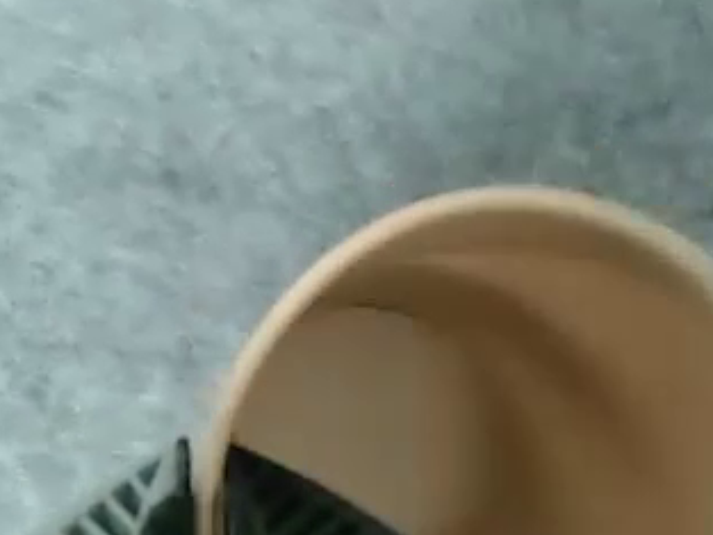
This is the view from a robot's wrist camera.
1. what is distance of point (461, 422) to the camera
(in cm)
approx. 18.1 cm
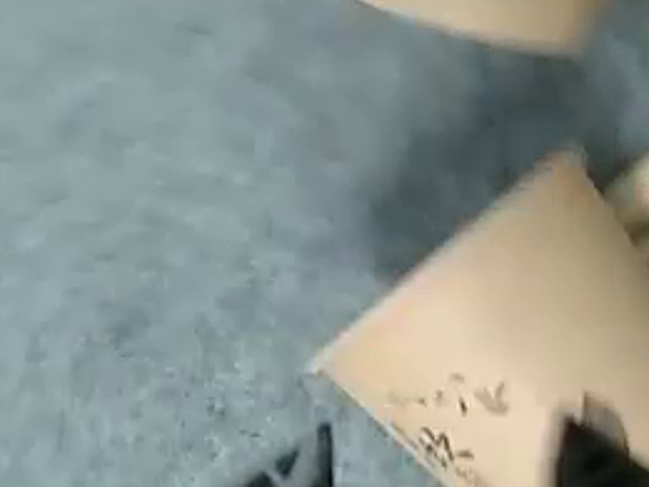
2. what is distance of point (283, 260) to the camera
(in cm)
approx. 28.6 cm
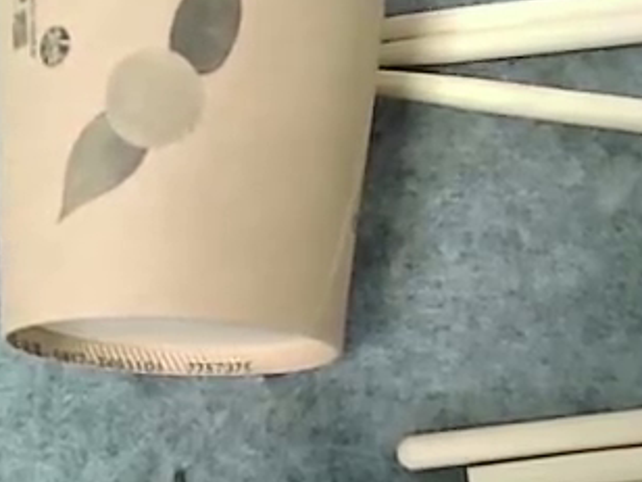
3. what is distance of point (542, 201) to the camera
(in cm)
approx. 15.4 cm
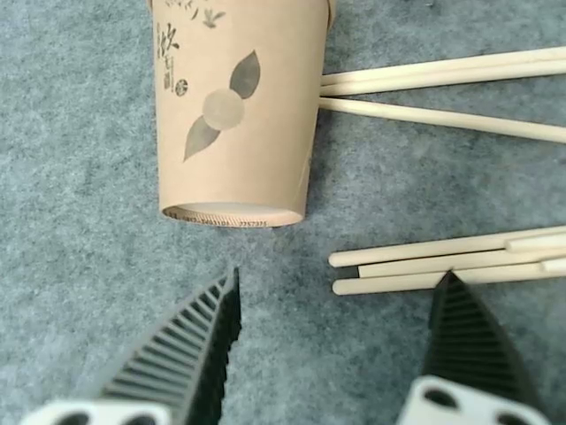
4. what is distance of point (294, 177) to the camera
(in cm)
approx. 12.5 cm
